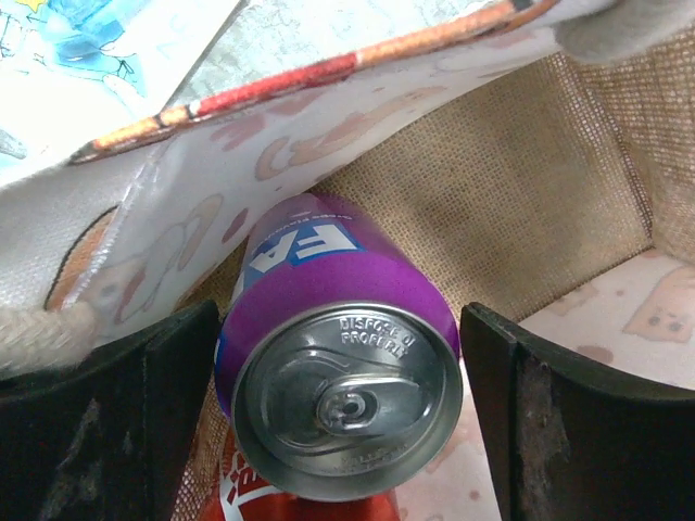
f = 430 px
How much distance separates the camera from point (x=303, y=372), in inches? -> Estimated at 3.7 in.
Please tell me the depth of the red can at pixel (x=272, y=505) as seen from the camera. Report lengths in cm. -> Close to 11.6 cm.
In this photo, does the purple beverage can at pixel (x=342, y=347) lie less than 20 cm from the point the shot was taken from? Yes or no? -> Yes.
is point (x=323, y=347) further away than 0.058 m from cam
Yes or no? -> Yes.
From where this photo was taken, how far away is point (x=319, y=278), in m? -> I'd estimate 0.097 m.
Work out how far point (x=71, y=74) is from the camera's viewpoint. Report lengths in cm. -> Point (x=71, y=74) sits about 16.3 cm away.
